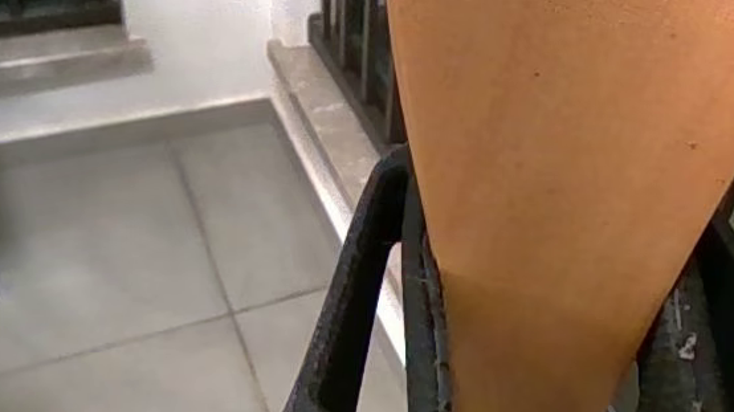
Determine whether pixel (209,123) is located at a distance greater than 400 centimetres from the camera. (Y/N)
N

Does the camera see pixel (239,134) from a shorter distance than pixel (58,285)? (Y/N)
N

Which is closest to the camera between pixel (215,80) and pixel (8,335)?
pixel (8,335)

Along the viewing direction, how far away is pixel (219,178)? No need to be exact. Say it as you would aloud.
one hundred ninety-nine centimetres

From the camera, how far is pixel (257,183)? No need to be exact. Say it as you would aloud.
one hundred ninety-seven centimetres

